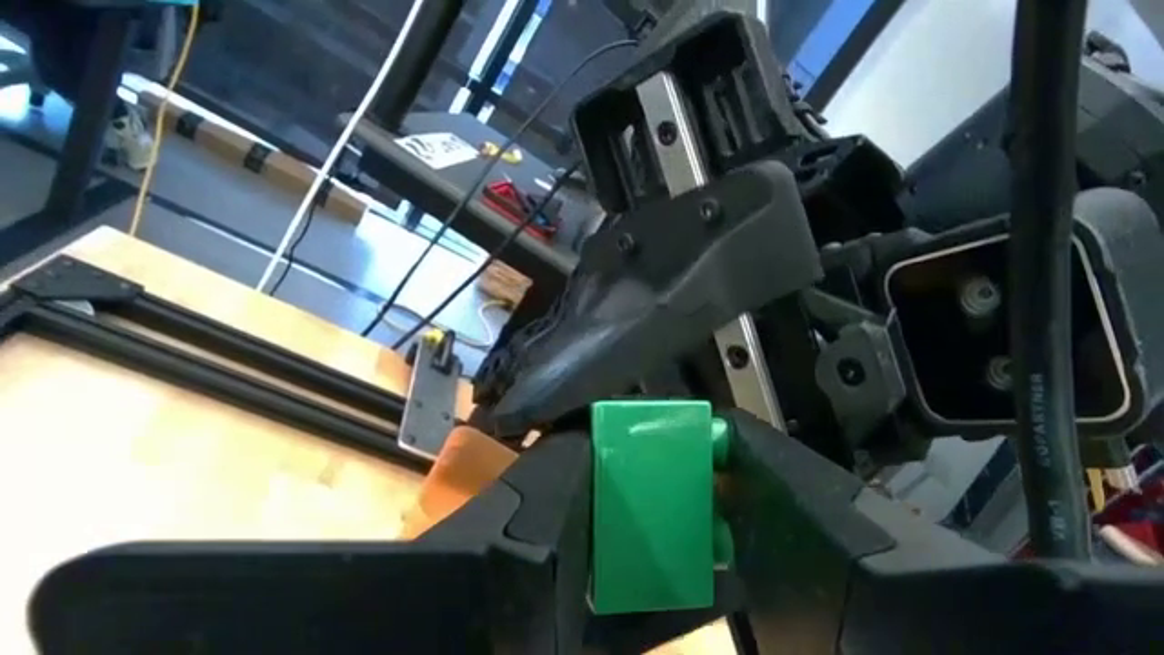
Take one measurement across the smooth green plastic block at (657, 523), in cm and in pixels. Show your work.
Physical size ≈ 3.1 cm
Endpoints: (657, 611), (659, 401)
Size in pixels = √((659 − 657)² + (611 − 401)²) = 210 px
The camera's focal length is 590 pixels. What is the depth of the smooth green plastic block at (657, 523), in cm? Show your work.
Depth = focal length × physical size / size in pixels = 590 × 3.1 / 210 = 8.7 cm
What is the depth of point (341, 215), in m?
2.854
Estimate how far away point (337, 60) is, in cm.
277.5
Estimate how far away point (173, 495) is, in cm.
38.8
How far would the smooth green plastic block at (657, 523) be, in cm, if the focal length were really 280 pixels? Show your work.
Depth = focal length × physical size / size in pixels = 280 × 3.1 / 210 = 4.1 cm
